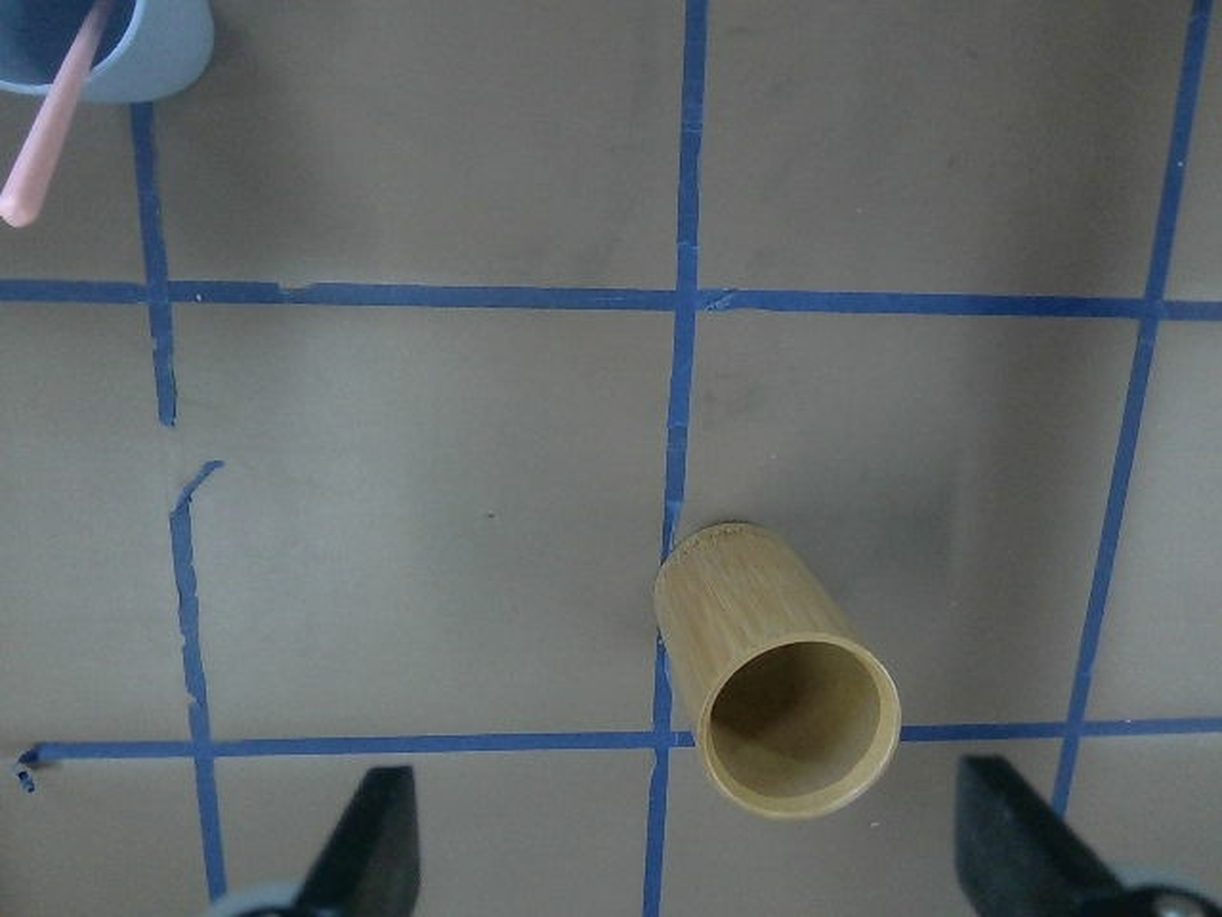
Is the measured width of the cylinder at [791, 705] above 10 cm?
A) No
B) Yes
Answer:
A
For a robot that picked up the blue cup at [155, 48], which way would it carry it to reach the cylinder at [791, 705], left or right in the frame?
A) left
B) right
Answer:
B
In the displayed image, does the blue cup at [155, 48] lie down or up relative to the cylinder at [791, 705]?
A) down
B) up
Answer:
B
